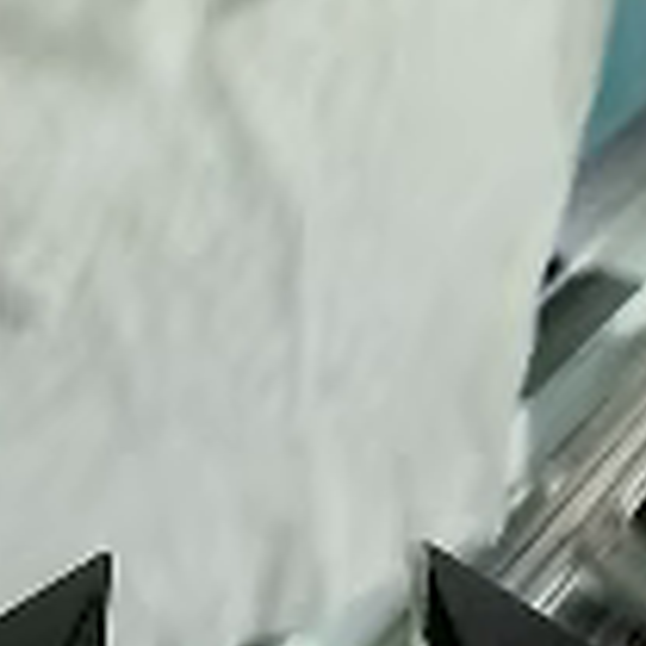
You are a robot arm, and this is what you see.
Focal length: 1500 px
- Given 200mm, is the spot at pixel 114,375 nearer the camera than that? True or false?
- False
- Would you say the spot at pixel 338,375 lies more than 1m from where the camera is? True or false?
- False
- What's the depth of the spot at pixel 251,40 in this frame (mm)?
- It's roughly 411mm from the lens.
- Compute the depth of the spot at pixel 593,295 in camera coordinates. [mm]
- 641mm or so.
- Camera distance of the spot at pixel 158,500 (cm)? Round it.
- I'd estimate 45cm.
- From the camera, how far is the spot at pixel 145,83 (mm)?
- 380mm or so.
